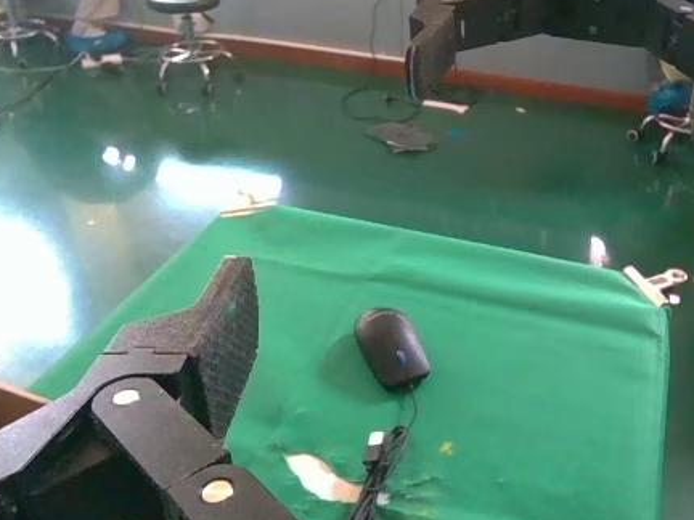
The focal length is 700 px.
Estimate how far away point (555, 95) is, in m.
3.42
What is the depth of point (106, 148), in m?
2.76
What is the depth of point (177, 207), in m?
2.44
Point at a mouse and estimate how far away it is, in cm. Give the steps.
Location: (394, 345)
Edge pixels: (373, 309), (411, 388)
Apparent size = √((411 - 373)² + (388 - 309)²) = 88 px
True size ≈ 9.4 cm
Distance = focal length × true size / apparent size = 700 × 9.4 / 88 = 74.8 cm
